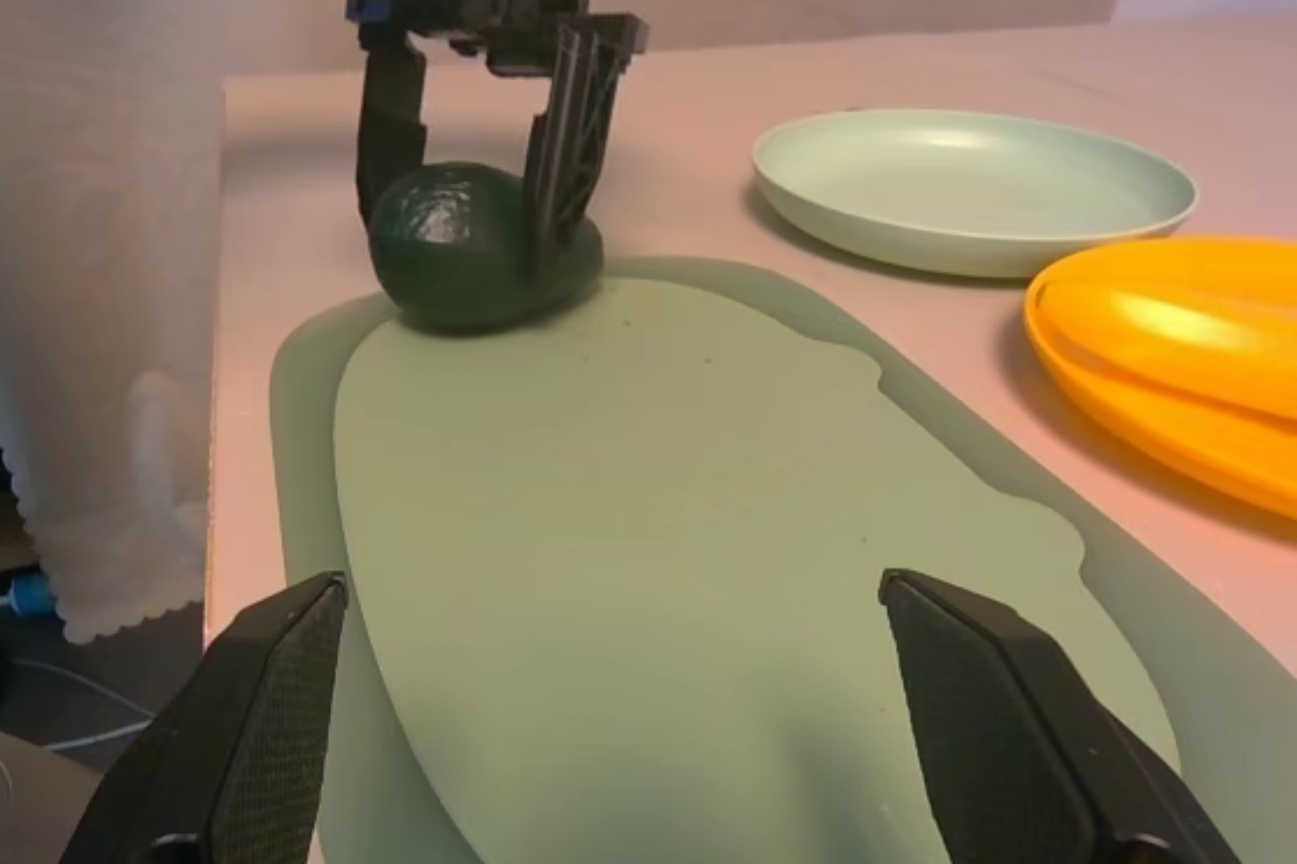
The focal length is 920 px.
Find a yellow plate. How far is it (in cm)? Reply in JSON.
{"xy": [1165, 334], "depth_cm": 30.1}
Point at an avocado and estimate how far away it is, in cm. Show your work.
Location: (450, 236)
Edges: (371, 246), (601, 246)
Span in pixels = 601 − 371 = 230 px
True span ≈ 8.2 cm
Distance = focal length × true span / span in pixels = 920 × 8.2 / 230 = 32.8 cm
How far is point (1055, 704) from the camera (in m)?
0.090
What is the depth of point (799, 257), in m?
0.389
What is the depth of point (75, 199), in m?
0.919
